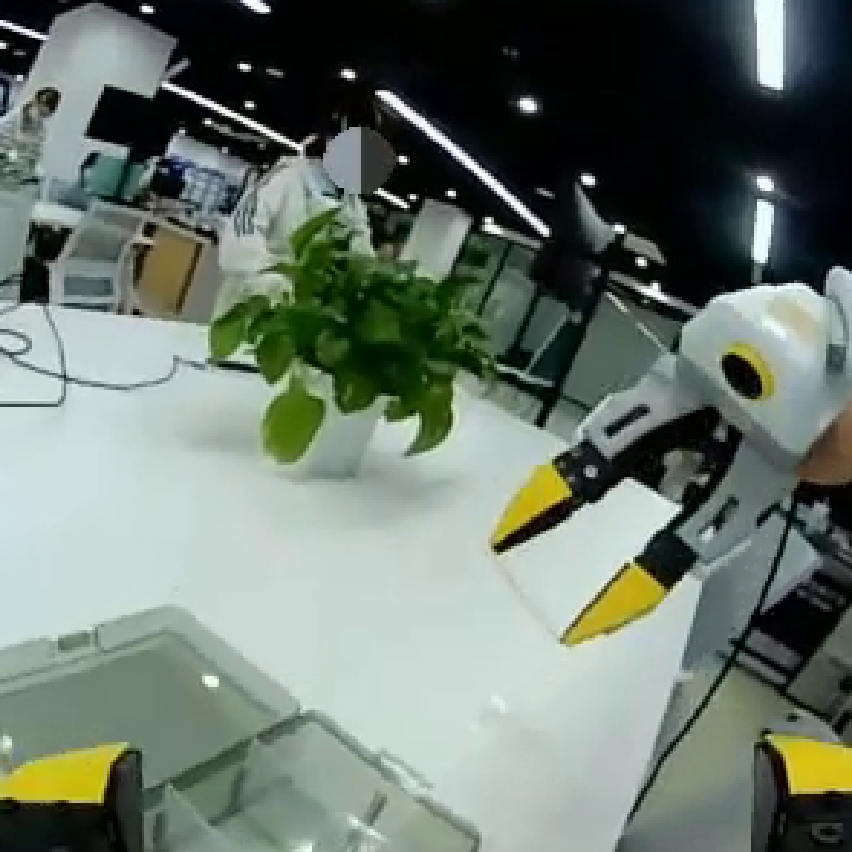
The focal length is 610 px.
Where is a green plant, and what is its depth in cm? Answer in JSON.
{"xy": [365, 327], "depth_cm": 67.4}
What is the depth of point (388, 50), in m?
3.95
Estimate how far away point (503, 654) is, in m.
0.55
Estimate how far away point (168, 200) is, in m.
4.45
